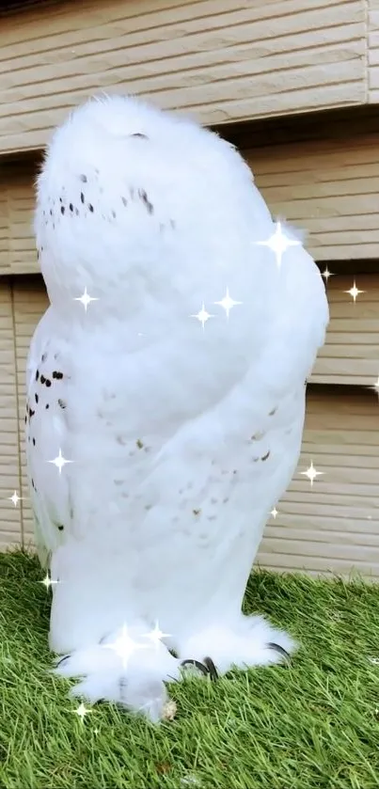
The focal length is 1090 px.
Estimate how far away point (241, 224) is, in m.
0.934
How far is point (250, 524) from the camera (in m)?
0.983
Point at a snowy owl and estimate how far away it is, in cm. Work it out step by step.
Pixel: (162, 397)
Edge pixels: (157, 717), (162, 115)
Size in pixels = sqrt((162 - 157)**2 + (717 - 115)**2) = 602 px
Actual size ~ 52.0 cm
Depth = focal length * actual size / size in pixels = 1090 * 52.0 / 602 = 94.2 cm
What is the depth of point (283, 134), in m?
1.205
